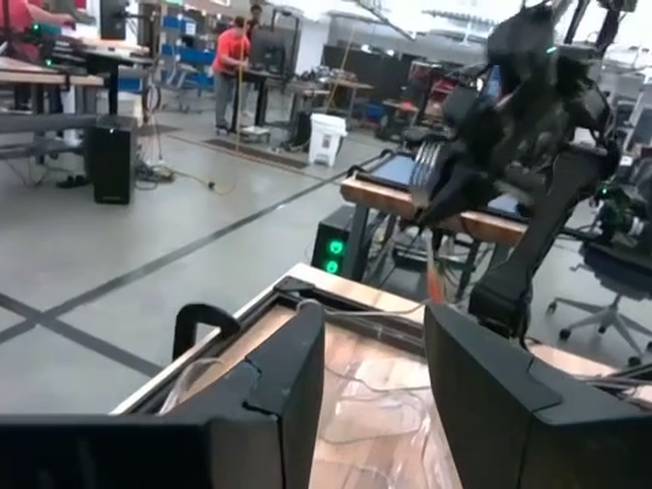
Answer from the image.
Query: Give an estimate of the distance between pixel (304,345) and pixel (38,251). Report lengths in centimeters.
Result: 300.1cm
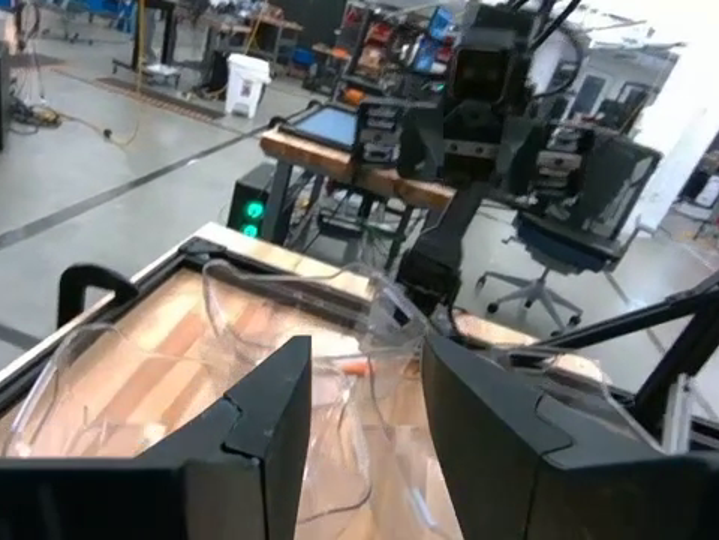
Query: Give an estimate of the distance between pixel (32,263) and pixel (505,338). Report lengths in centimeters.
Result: 212.8cm
